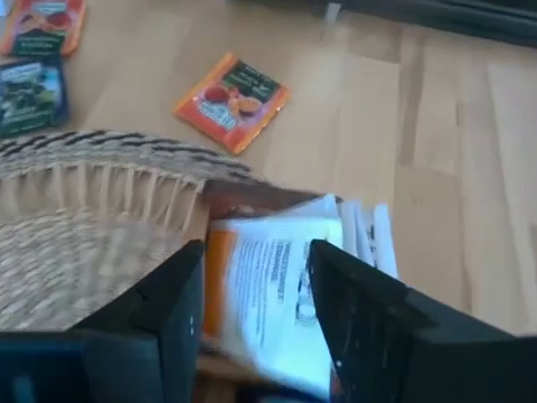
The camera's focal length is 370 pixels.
Query: how do i move the hand so it points straight at the orange sachet at column 231, row 105, left/right and up/down
(Unit: cm)
Result: Shift it 0.1 centimetres left and 2.7 centimetres up.
Query: So how far away from us is the orange sachet at column 231, row 105 in this picture? (Unit: cm)
Result: Somewhere near 28.2 centimetres.
